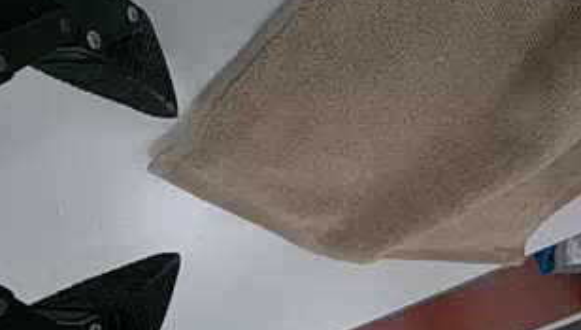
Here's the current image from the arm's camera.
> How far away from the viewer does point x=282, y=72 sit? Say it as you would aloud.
twenty-one centimetres
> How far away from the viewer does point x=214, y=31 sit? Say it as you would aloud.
twenty centimetres
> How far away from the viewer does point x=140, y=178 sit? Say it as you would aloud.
twenty-four centimetres
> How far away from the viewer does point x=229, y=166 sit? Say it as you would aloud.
twenty-four centimetres
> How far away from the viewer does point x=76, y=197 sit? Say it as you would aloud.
twenty-five centimetres
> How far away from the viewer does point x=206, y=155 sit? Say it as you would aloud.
twenty-three centimetres
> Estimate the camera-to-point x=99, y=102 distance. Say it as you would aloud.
twenty-one centimetres
